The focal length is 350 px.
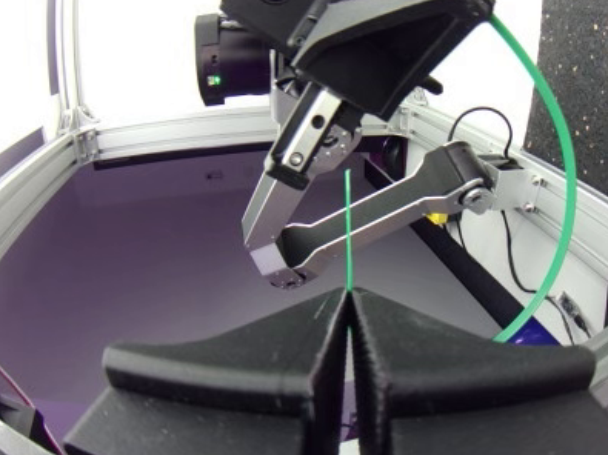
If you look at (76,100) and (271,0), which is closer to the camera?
(271,0)

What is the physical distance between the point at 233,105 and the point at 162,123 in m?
0.151

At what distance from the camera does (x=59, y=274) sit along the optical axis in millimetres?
1807

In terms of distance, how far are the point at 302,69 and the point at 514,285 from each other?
0.522 meters

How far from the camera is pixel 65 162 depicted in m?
0.557

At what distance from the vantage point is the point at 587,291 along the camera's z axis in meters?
0.339

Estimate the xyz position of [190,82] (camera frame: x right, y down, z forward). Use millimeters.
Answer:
(-243, -291, 650)

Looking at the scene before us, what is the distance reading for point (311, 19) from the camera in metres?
0.143

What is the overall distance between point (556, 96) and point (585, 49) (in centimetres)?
7.9

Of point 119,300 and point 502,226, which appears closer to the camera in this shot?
point 502,226

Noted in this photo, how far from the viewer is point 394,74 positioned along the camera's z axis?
0.126 m

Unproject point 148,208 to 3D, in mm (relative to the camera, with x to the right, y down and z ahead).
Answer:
(-1196, -128, 2495)

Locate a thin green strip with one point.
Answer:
(350, 266)

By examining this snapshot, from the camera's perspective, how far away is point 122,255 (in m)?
1.994

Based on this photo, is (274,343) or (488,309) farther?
(488,309)

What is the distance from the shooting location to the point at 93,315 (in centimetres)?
157.7

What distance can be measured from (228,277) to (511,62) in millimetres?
1720

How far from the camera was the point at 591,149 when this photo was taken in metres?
0.300
